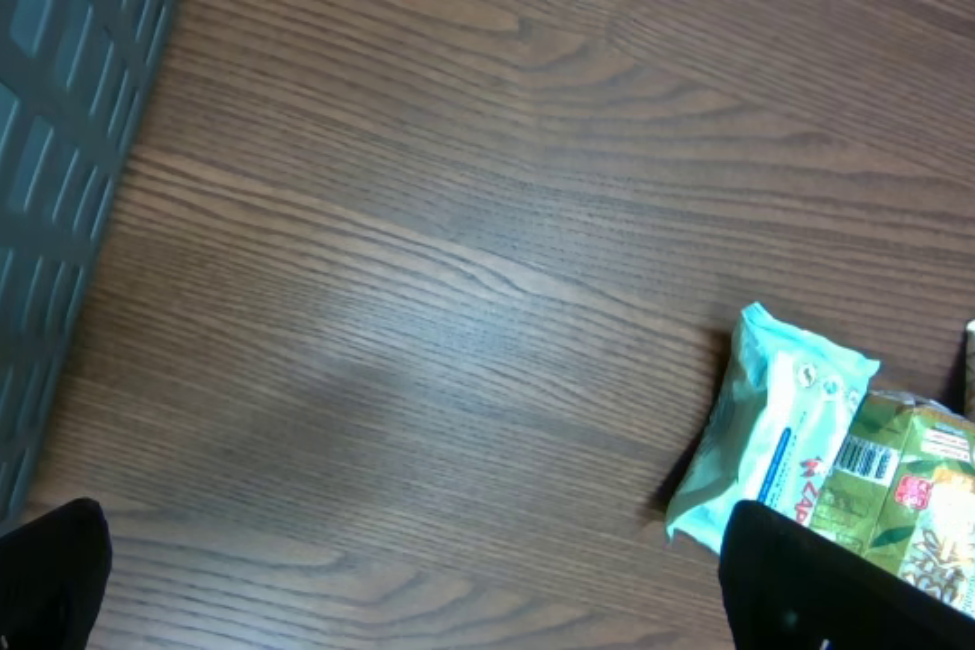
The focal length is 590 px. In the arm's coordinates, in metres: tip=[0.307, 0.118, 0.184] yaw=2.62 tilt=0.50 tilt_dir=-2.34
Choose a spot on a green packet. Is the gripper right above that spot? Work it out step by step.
Green packet: pixel (898, 508)
Where the gripper would land: (350, 405)
Offset right in the image ≈ 0.273 m
Offset up in the image ≈ -0.050 m
Image right, in the arm's axes = (cos(yaw), sin(yaw)) = (cos(2.62), sin(2.62)) = (-0.867, 0.498)
Image up, in the arm's axes = (-sin(yaw), cos(yaw)) = (-0.498, -0.867)
Move = offset right × image right + offset up × image up = 0.273 × (-0.867, 0.498) + (-0.050) × (-0.498, -0.867) = (-0.212, 0.179) m
Goal = tip + move = (0.307, 0.118) + (-0.212, 0.179) = (0.095, 0.297) m
Length of the move = √((-0.212)² + 0.179²) = 0.277 m
Lined up (within 0.02 m)? 0.277 ≥ 0.02, so no
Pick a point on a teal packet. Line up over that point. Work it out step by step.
Teal packet: pixel (797, 378)
Where the gripper would land: (350, 405)
Offset right in the image ≈ 0.214 m
Offset up in the image ≈ 0.016 m
Image right, in the arm's axes = (cos(yaw), sin(yaw)) = (cos(2.62), sin(2.62)) = (-0.867, 0.498)
Image up, in the arm's axes = (-sin(yaw), cos(yaw)) = (-0.498, -0.867)
Move = offset right × image right + offset up × image up = 0.214 × (-0.867, 0.498) + 0.016 × (-0.498, -0.867) = (-0.194, 0.093) m
Goal = tip + move = (0.307, 0.118) + (-0.194, 0.093) = (0.113, 0.211) m
Length of the move = √((-0.194)² + 0.093²) = 0.215 m
Lined up before the move (within 0.02 m)? 0.215 ≥ 0.02, so no
